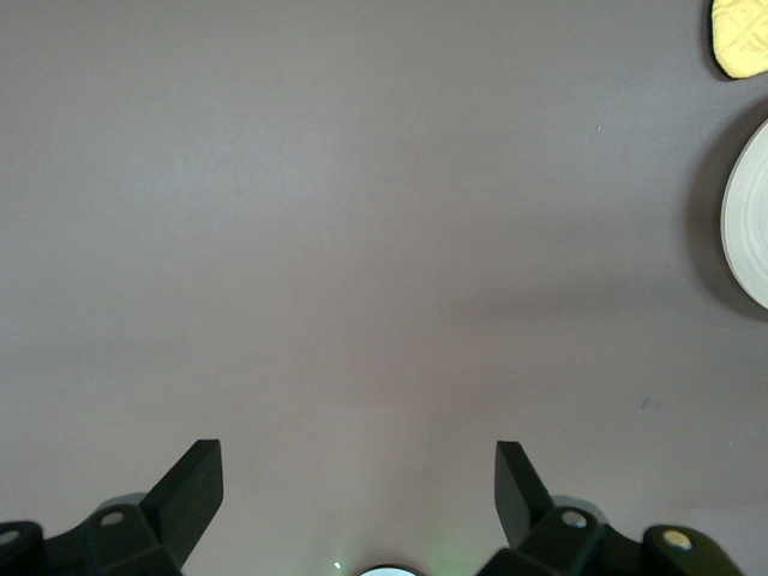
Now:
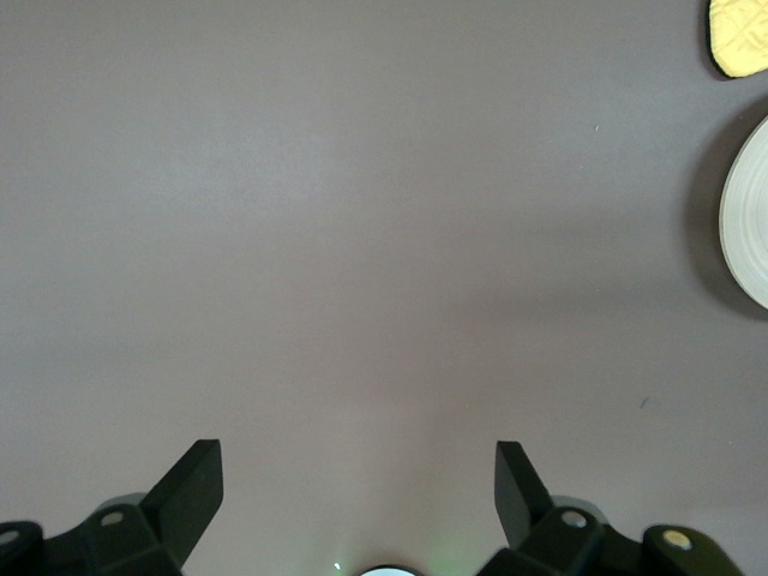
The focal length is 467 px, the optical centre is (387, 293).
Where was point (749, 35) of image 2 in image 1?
[751, 36]
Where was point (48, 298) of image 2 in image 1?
[49, 297]
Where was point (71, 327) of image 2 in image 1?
[71, 325]
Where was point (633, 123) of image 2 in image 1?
[635, 123]
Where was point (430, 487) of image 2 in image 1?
[430, 487]
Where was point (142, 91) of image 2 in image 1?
[143, 90]
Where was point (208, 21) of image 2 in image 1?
[210, 19]
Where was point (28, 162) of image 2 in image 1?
[29, 161]
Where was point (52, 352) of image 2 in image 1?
[52, 351]
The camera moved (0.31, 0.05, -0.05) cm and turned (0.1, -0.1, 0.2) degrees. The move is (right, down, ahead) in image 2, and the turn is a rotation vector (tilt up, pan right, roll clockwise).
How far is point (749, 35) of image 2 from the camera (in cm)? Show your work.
Same point in image 1: (751, 36)
Lens distortion: small
With the camera's turn undone = (751, 36) rotated by (-0.1, 0.1, -0.2) degrees = (751, 35)
Shift in x = 751 - 749 = 2 px, too small to triangulate
Depth by eye ~ 52.8 cm
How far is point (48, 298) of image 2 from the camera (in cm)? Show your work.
Same point in image 1: (49, 297)
Lens distortion: small
With the camera's turn undone = (49, 297) rotated by (-0.1, 0.1, -0.2) degrees = (50, 299)
Shift in x = 50 - 48 = 2 px, too small to triangulate
Depth by eye ~ 64.6 cm
